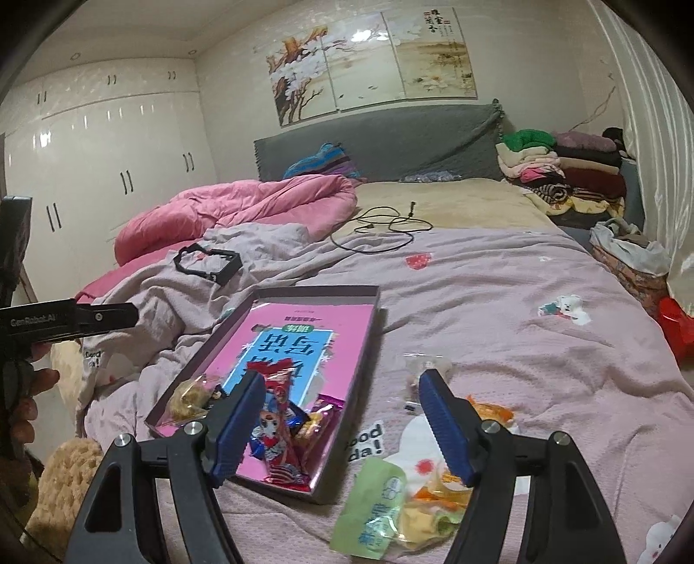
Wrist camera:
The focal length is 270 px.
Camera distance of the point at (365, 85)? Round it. About 67 inches.
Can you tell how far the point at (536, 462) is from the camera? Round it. About 2 inches.
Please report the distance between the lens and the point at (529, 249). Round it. About 19 inches.
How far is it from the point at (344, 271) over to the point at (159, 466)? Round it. About 19 inches.
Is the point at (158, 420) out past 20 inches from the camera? Nope.
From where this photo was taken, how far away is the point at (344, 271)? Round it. About 21 inches.
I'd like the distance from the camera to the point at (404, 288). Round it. About 17 inches.
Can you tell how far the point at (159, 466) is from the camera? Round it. About 2 inches.
